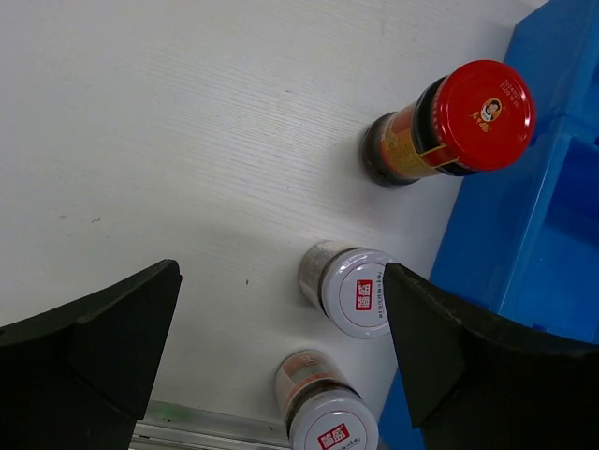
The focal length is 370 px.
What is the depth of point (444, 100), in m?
0.211
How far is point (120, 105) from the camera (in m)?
0.303
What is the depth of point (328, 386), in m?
0.265
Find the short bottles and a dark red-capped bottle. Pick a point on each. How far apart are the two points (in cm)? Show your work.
Short bottles: pixel (328, 422), depth ≈ 24.4 cm
Dark red-capped bottle: pixel (468, 123), depth ≈ 21.3 cm
Gap across the image ≈ 20.6 cm
Depth gap = 24.4 − 21.3 = 3.1 cm
Distance = √(gap across the image² + depth gap²) = √(20.6² + 3.1²) = 20.8 cm
